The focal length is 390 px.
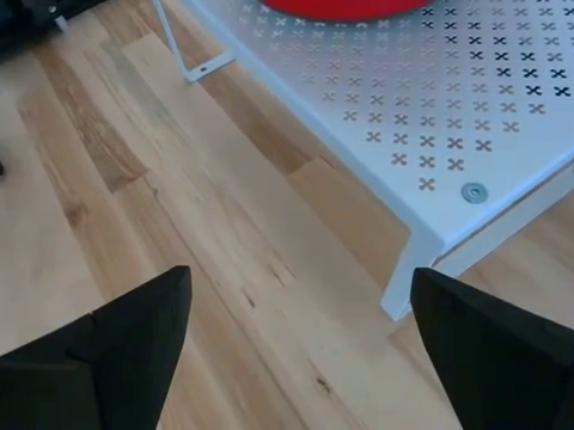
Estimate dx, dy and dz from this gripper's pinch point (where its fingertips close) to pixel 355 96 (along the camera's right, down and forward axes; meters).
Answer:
(0.028, -0.076, 0.080)

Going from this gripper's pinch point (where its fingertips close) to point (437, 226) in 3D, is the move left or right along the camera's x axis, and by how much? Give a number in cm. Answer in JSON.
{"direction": "right", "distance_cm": 5.3}

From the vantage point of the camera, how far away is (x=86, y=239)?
0.322 meters

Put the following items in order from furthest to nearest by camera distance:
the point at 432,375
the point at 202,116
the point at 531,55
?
the point at 202,116, the point at 432,375, the point at 531,55

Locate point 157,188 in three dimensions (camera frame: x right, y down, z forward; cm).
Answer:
(-11.7, -2.4, 34.3)

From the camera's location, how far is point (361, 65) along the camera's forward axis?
200mm

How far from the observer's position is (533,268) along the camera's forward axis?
28.2 cm

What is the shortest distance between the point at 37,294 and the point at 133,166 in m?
0.135

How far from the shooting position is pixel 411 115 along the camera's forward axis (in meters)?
0.181

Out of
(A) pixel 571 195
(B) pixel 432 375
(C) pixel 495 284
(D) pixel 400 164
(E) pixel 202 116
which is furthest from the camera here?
(E) pixel 202 116

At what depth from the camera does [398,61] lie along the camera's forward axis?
0.198 metres

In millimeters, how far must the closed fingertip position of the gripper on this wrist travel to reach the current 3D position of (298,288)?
182

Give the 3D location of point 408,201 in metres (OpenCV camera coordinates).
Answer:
(0.049, -0.006, 0.160)

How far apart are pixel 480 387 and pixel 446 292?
0.021m

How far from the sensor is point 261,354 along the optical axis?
267 millimetres

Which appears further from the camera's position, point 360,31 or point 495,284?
point 495,284

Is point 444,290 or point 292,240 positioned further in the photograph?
point 292,240

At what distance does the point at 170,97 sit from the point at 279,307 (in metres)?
0.249

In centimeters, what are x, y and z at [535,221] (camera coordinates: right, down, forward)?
(18.5, 0.5, 29.9)

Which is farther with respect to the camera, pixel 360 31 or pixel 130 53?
pixel 130 53

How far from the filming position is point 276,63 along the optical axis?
20.5 cm

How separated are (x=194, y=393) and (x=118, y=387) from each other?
0.214m

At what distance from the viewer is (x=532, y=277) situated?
27.9 centimetres

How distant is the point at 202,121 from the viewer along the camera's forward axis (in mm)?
377

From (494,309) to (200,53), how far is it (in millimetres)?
421

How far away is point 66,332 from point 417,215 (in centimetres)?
13.0

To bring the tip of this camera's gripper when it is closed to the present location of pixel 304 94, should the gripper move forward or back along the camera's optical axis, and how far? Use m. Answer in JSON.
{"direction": "forward", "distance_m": 0.083}
